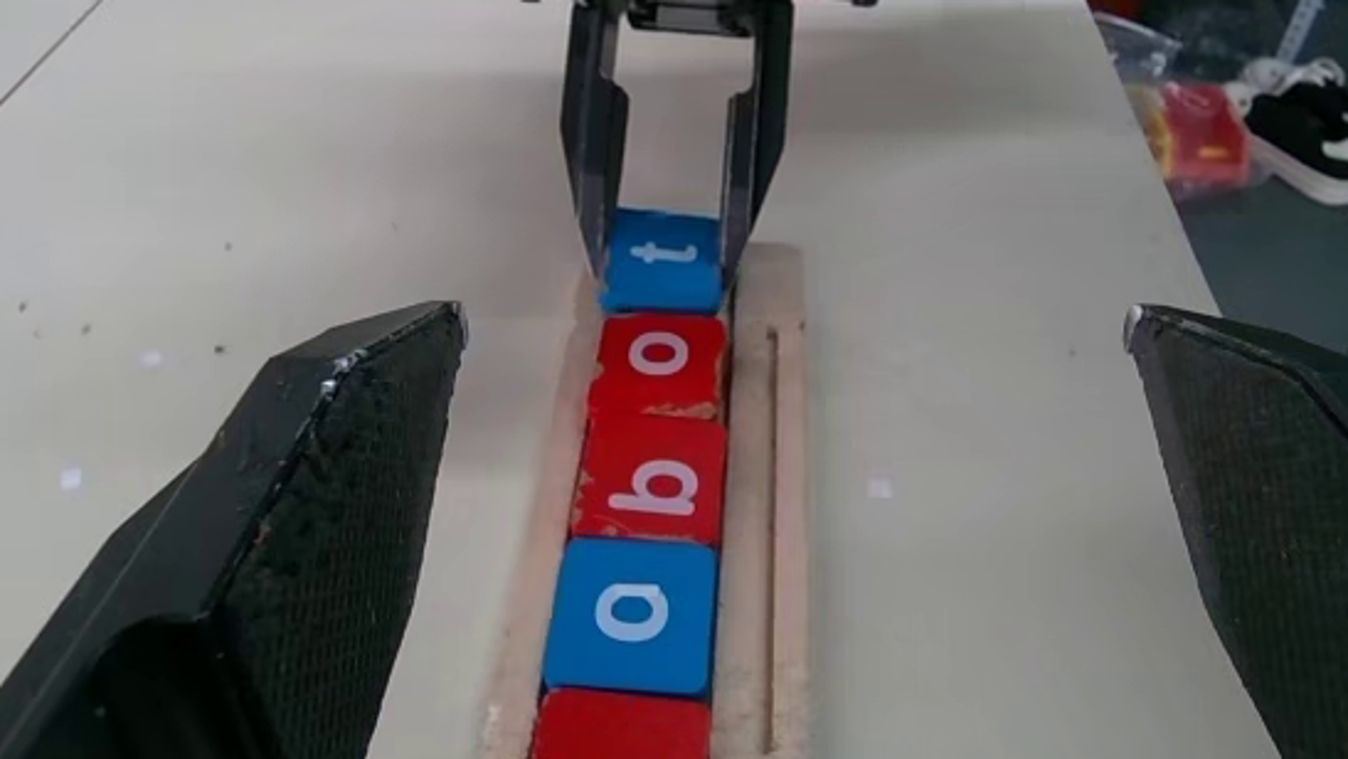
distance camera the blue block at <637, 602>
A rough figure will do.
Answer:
The blue block at <637, 602> sits about 19 centimeters away.
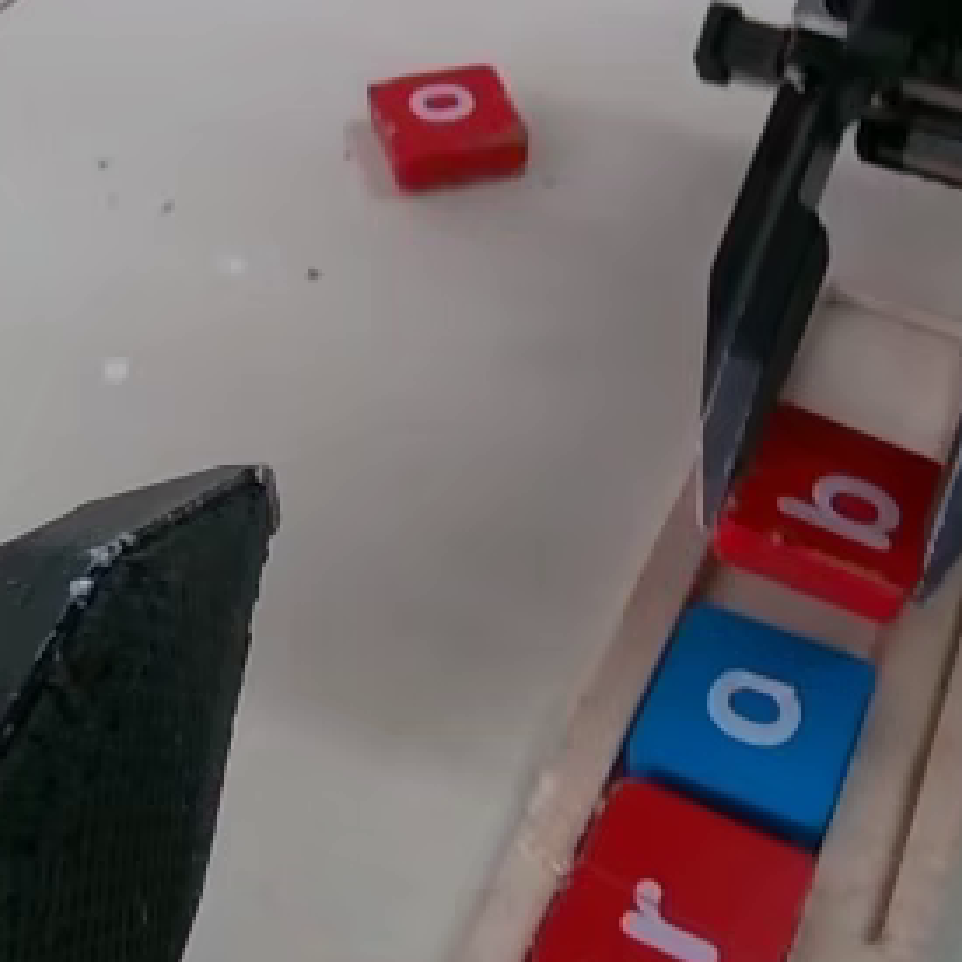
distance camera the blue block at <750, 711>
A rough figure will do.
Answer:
The blue block at <750, 711> sits about 21 centimeters away.
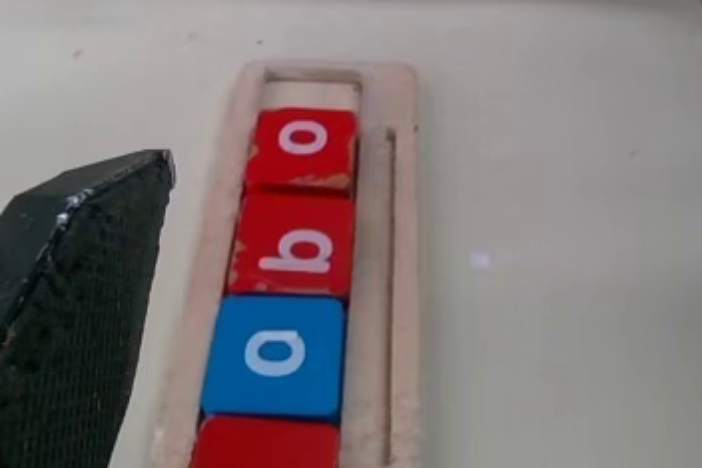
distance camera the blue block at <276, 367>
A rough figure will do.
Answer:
The blue block at <276, 367> sits about 18 centimeters away.
